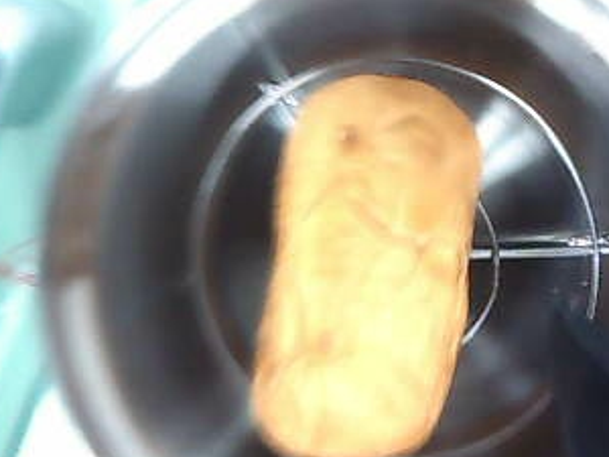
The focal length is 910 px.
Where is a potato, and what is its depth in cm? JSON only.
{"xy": [380, 173], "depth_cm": 20.0}
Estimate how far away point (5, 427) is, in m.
0.29
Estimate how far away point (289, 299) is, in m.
0.20
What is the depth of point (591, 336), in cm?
11.0
